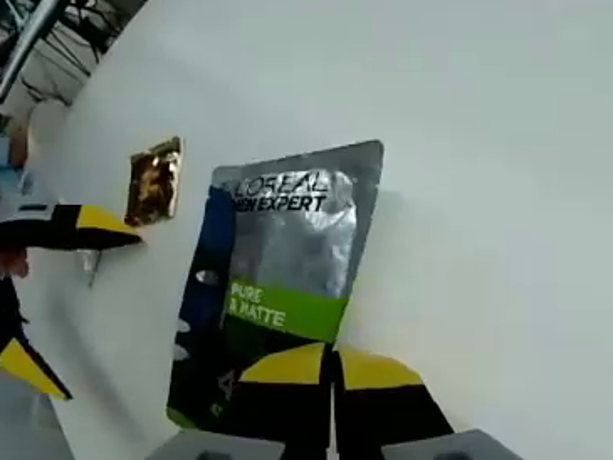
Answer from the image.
### Depth reading at the point at (417, 41)? A rough figure will do. Use a full sentence.
The scene depth at the point at (417, 41) is 7 in.

### The small gold foil sachet at (155, 177) — depth? A rough figure will do. Use a full sentence.
The small gold foil sachet at (155, 177) lies at roughly 10 in from the camera.

### Depth of the point at (294, 383) from the viewer? A rough figure will do. Use a full sentence.
Judging by eye, the point at (294, 383) is 3 in from the camera.

